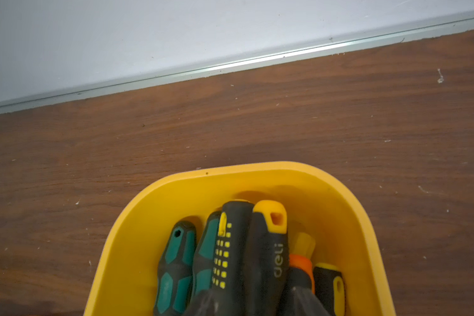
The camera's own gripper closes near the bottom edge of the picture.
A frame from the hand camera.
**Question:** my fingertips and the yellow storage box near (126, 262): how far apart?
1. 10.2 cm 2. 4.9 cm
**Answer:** 1. 10.2 cm

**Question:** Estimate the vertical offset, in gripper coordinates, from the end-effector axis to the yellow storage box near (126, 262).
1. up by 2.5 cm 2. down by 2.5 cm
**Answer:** 2. down by 2.5 cm

